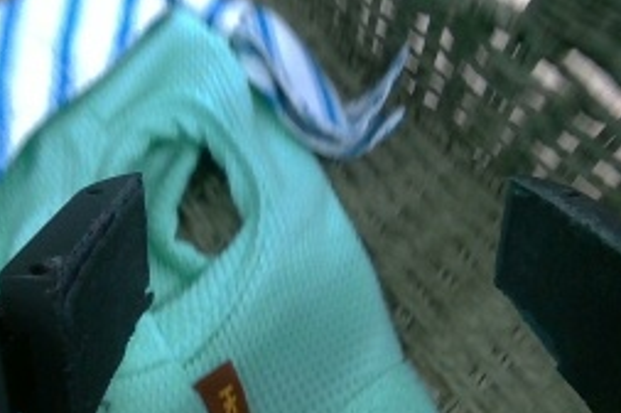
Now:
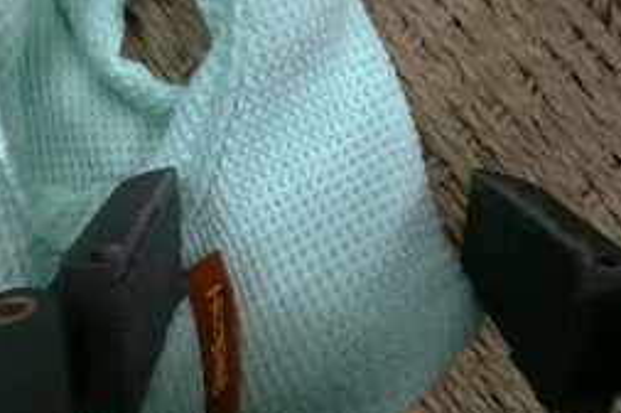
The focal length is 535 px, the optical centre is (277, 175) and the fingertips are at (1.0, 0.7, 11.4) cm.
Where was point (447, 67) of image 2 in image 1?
[403, 242]
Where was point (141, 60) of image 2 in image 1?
[189, 240]
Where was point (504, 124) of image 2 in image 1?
[448, 281]
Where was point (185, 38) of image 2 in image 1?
[218, 227]
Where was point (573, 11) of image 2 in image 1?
[488, 198]
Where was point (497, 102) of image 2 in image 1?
[440, 265]
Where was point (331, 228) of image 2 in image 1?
[318, 346]
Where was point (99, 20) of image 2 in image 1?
[161, 215]
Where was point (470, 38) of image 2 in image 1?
[417, 221]
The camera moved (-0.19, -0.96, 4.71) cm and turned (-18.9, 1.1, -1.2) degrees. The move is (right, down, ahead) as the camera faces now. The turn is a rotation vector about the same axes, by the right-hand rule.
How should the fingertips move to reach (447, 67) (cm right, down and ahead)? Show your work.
In image 1: (403, 242)
Lens distortion: small
Without the rotation = (403, 242) rotated by (18.9, -1.1, 1.2) degrees = (394, 66)
Disparity in x = 394 - 447 = -53 px
Pixels from centre = 394 - 277 = 117 px
Depth = (focal length * move right - pixels from centre * move ahead) / disparity = (535 * (-0.19) - 117 * 4.71) / (-53) = (-101.65 - 551.07) / (-53) = -652.72 / (-53) = 12.3 cm
Right of the camera = (x - centre x) * depth / focal length = (447 - 277) * 12.3 / 535 = 3.9 cm
Down from the camera = (y - centre y) * depth / focal length = (67 - 175) * 12.3 / 535 = -2.5 cm
Offset = (right, down, depth) - fingertips = (3.9, -2.5, 12.3) - (1.0, 0.7, 11.4) = (2.9, -3.2, 0.9) cm
Would closing now pinch that exact spot? no
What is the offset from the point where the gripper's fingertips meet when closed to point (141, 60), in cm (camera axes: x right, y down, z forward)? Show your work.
In image 1: (189, 240)
Lens distortion: small
Without the rotation = (189, 240) rotated by (18.9, -1.1, 1.2) degrees = (177, 59)
Disparity in x = 177 - 141 = 36 px
Pixels from centre = 177 - 277 = -100 px
Depth = (focal length * move right - pixels from centre * move ahead) / disparity = (535 * (-0.19) - (-100) * 4.71) / 36 = (-101.65 - (-471)) / 36 = 369.35 / 36 = 10.3 cm
Right of the camera = (x - centre x) * depth / focal length = (141 - 277) * 10.3 / 535 = -2.6 cm
Down from the camera = (y - centre y) * depth / focal length = (60 - 175) * 10.3 / 535 = -2.2 cm
Offset = (right, down, depth) - fingertips = (-2.6, -2.2, 10.3) - (1.0, 0.7, 11.4) = (-3.6, -2.9, -1.1) cm
Would closing now pinch that exact spot? no
